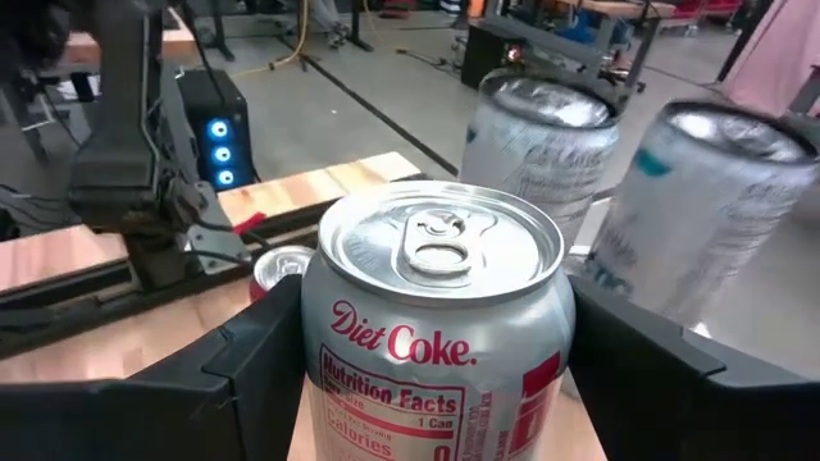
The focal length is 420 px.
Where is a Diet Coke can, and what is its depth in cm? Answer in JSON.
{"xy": [440, 305], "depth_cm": 7.3}
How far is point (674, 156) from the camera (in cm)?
14.9
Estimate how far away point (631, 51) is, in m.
3.277
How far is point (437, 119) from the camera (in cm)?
283.4
